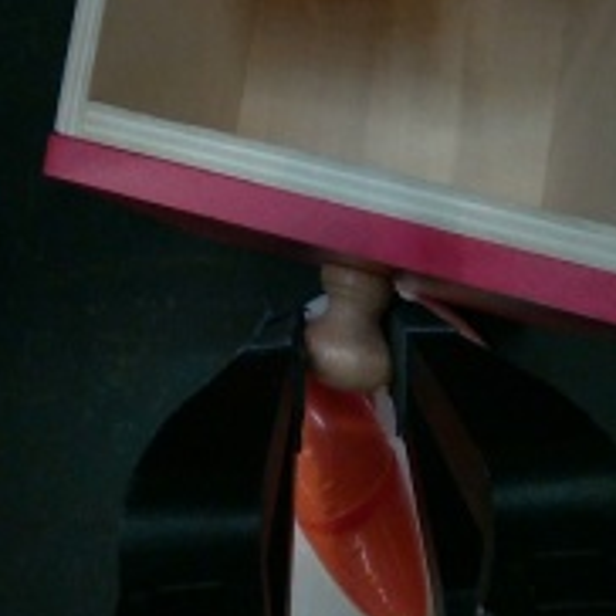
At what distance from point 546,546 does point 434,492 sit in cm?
4.2

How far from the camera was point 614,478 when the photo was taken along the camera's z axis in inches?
2.88

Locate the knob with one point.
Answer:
[346,336]

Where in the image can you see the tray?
[394,32]

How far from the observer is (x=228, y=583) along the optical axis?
0.073 m

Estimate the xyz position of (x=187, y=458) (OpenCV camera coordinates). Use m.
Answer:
(-0.018, 0.016, 0.079)

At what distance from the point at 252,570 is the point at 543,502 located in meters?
0.040

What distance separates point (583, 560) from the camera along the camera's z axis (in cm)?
7.2

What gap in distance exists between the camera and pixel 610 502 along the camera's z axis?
0.072 m

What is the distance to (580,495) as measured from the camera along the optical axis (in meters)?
0.072

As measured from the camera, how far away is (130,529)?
0.240 feet

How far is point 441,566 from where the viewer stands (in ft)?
0.347

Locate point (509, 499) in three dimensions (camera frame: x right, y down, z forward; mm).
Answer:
(27, 19, 73)

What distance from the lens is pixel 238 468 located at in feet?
0.255
